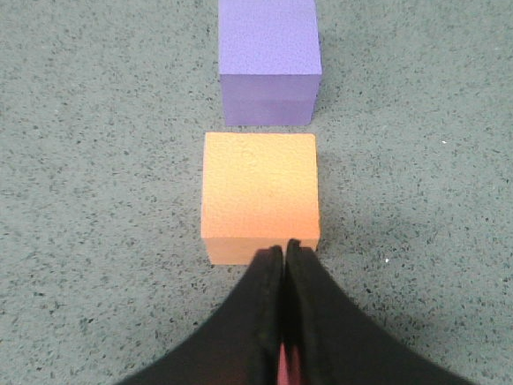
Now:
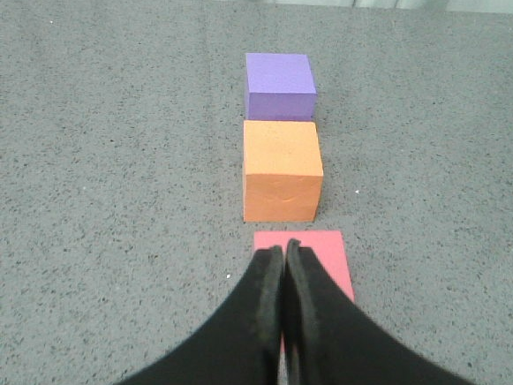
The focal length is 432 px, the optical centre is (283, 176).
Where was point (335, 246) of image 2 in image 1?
hidden
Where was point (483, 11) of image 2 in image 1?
out of view
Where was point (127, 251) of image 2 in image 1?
[52, 311]
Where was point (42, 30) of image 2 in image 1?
out of view
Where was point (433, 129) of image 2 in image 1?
[494, 104]
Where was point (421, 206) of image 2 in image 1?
[462, 237]
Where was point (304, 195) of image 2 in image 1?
hidden
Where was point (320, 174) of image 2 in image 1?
[315, 237]
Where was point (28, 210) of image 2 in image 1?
out of view
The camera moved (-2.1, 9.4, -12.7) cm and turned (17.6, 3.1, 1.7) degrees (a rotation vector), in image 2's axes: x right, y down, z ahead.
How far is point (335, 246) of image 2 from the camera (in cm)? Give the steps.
Match in image 1: hidden, so can't triangulate
Estimated depth ≈ 28.2 cm
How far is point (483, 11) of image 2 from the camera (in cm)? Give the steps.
Match in image 1: out of view, so can't triangulate
Estimated depth ≈ 65.9 cm
